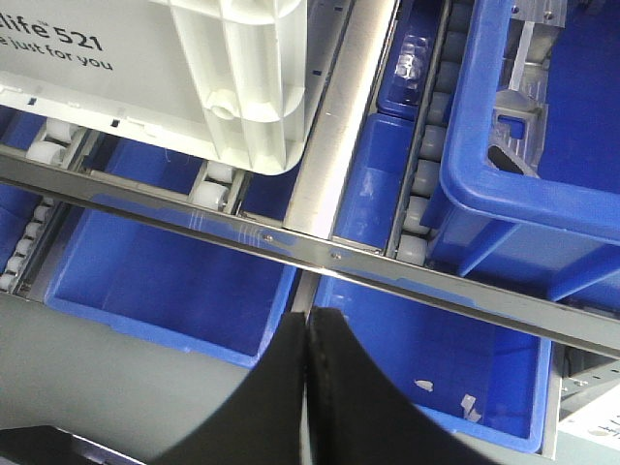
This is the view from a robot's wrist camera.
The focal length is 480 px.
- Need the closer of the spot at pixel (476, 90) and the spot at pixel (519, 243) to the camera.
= spot at pixel (476, 90)
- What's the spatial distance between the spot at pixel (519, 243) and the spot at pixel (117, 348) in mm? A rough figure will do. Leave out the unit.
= 1016
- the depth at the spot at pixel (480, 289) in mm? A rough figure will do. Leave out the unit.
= 352
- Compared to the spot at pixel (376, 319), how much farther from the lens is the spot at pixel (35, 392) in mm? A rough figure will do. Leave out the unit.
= 194
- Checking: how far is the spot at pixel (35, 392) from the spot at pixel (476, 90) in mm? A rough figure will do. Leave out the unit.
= 1153
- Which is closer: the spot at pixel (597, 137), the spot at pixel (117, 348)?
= spot at pixel (597, 137)
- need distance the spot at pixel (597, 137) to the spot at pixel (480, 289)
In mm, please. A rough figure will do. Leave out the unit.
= 199
